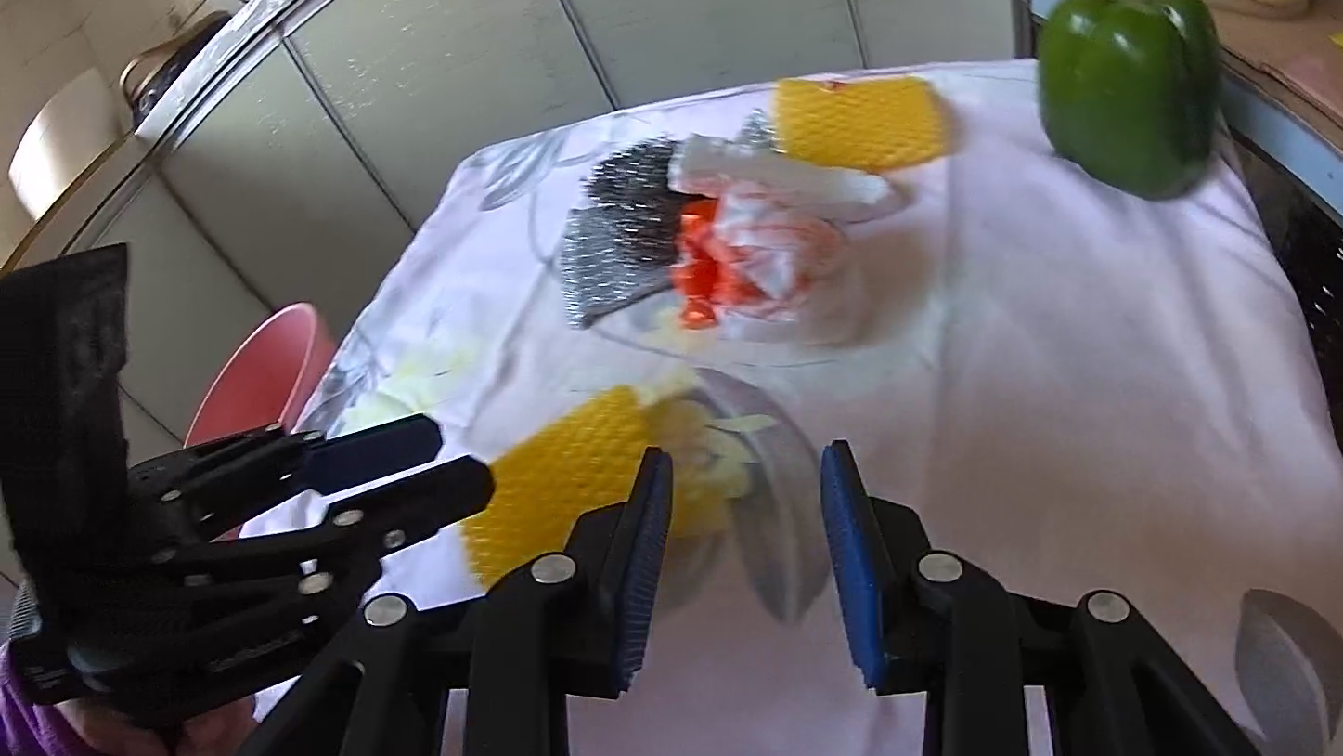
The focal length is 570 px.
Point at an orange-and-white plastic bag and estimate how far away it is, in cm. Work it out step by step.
Position in the image: (766, 274)
Edge pixels: (680, 250), (862, 285)
Size in pixels = sqrt((862 - 680)^2 + (285 - 250)^2) = 185 px
Physical size: about 6.7 cm
Distance = focal length * physical size / size in pixels = 570 * 6.7 / 185 = 20.6 cm
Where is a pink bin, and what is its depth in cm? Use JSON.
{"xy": [280, 361], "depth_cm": 40.7}
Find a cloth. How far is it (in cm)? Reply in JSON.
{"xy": [1079, 374], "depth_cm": 16.9}
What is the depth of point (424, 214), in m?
0.829
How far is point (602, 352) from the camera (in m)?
0.245
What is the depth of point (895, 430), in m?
0.181
